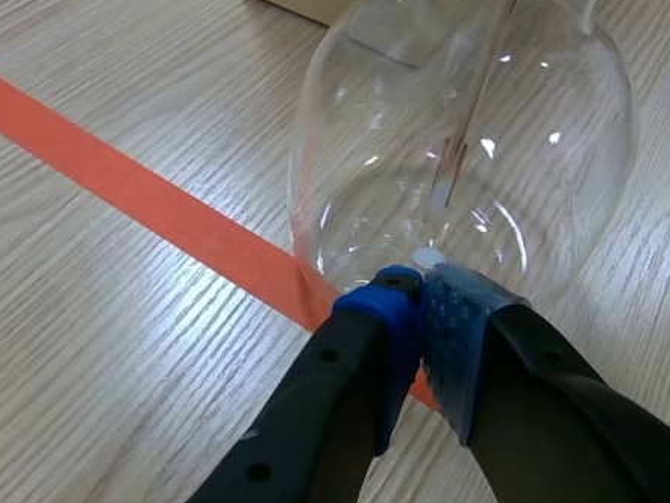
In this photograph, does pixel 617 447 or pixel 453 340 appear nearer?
pixel 617 447

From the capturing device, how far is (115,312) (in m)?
0.191

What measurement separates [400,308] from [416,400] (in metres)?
0.079

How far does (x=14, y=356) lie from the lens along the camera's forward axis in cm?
18.2

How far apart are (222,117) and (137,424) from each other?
12.5cm

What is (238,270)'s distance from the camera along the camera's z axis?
0.202 metres

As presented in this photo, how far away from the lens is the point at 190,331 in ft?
0.620

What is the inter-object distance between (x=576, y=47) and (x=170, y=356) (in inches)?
5.50

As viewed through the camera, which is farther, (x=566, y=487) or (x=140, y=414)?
(x=140, y=414)

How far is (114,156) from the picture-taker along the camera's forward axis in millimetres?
228

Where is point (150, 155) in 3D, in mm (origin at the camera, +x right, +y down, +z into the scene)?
(-69, -36, 229)

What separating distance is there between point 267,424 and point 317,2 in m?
0.238

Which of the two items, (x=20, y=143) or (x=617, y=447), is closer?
(x=617, y=447)

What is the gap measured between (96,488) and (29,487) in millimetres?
17

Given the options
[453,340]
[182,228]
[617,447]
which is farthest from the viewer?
[182,228]

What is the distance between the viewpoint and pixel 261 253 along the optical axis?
0.679 feet

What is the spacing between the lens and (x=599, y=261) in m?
0.213

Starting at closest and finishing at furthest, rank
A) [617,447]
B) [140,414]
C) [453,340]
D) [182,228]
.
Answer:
1. [617,447]
2. [453,340]
3. [140,414]
4. [182,228]

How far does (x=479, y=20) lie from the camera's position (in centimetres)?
12.0

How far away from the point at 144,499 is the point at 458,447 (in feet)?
0.290

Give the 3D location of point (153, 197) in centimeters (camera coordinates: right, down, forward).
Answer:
(-6.4, -1.9, 21.8)

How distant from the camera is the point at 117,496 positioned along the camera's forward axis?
16.1 cm

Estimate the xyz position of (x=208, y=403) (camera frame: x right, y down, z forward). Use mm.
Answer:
(-37, 45, 176)
